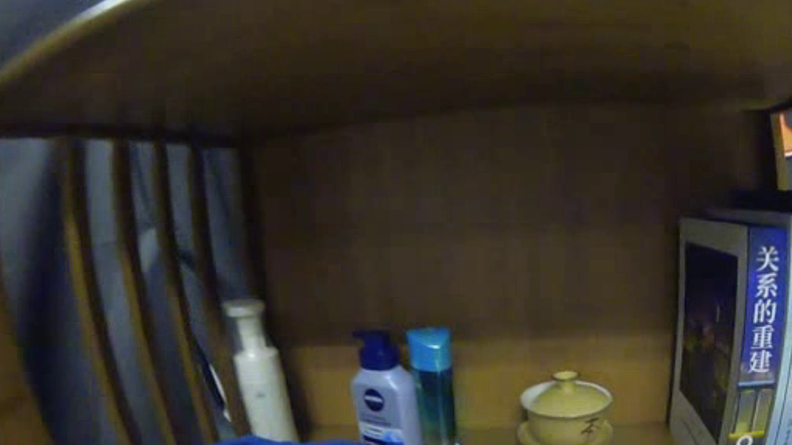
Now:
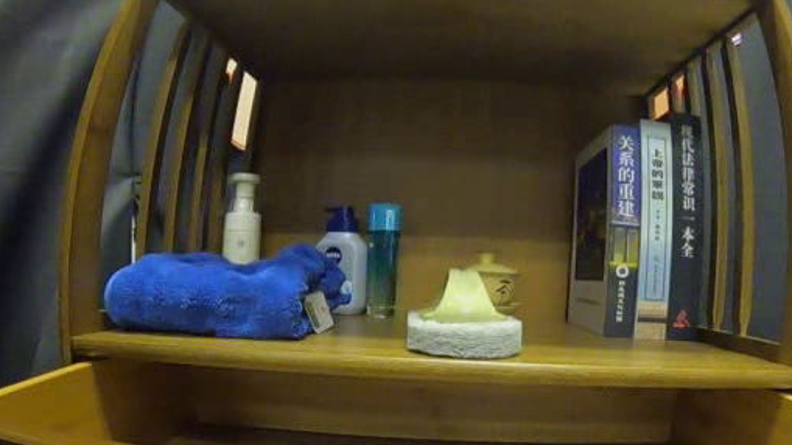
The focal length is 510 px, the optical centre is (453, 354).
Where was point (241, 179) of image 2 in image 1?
[242, 314]
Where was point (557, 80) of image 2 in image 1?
[641, 99]
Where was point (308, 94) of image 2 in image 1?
[304, 151]
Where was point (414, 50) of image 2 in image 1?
[426, 90]
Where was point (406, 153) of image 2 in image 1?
[448, 227]
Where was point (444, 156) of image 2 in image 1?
[499, 227]
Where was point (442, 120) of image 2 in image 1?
[489, 174]
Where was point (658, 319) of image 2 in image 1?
out of view
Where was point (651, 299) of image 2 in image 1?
out of view
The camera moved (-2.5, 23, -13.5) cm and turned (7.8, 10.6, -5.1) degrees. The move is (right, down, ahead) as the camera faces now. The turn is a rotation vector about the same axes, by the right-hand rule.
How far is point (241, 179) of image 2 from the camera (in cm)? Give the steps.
In image 1: (242, 314)
Lens distortion: too large to triangulate
Estimated depth ≈ 54.3 cm
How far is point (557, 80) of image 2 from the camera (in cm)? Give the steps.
In image 1: (641, 99)
Lens distortion: too large to triangulate
Estimated depth ≈ 59.7 cm
